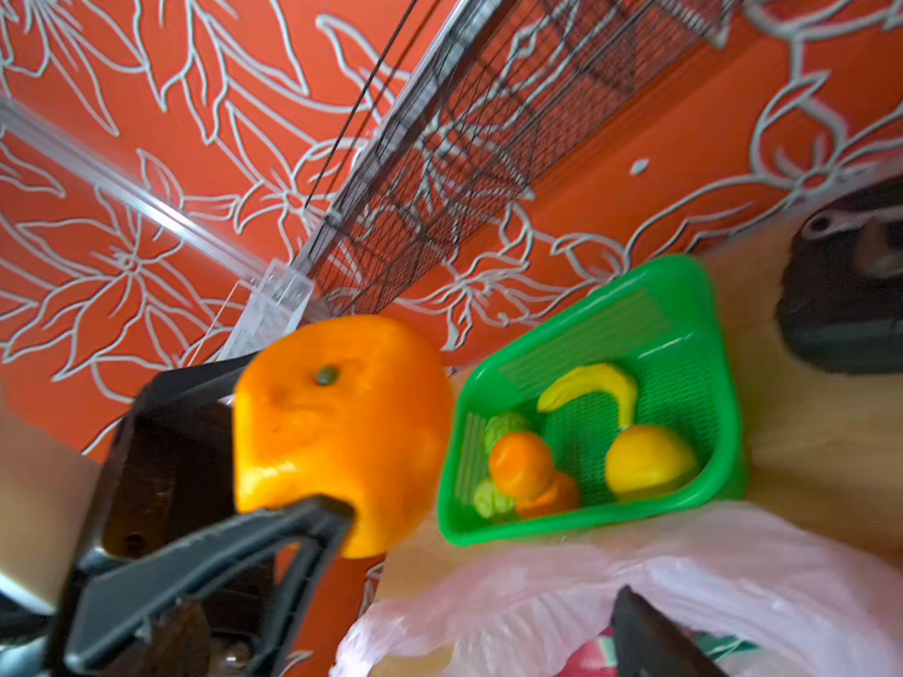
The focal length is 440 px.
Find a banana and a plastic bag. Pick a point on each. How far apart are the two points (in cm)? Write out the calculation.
Banana: pixel (588, 385), depth ≈ 57.2 cm
Plastic bag: pixel (716, 582), depth ≈ 25.5 cm
Offset in the image plane ≈ 10.7 cm
Depth offset = 57.2 − 25.5 = 31.7 cm
Straight-line distance = √(offset in the image plane² + depth offset²) = √(10.7² + 31.7²) = 33.5 cm
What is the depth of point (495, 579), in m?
0.257
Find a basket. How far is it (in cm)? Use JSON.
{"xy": [726, 392], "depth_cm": 34.6}
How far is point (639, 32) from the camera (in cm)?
41.9
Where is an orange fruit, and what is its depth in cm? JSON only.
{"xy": [342, 428], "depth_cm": 11.7}
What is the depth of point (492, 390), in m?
0.688
